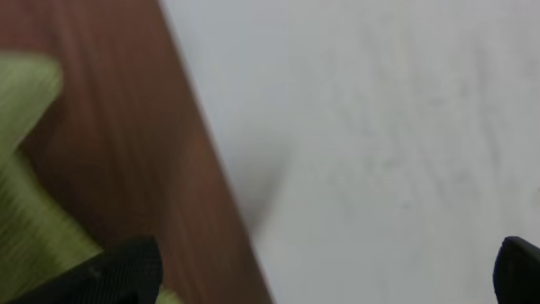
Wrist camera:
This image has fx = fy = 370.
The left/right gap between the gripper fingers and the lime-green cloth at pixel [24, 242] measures 9 centimetres to the left.
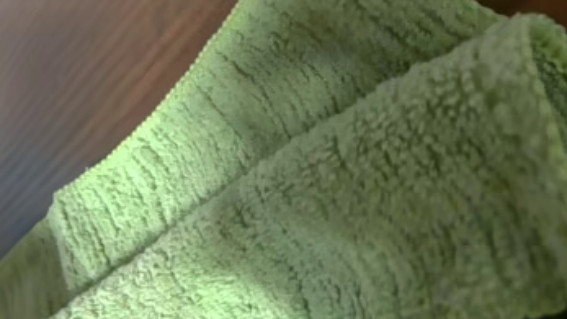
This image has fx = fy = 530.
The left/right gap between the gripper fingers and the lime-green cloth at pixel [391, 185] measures 3 centimetres to the right.
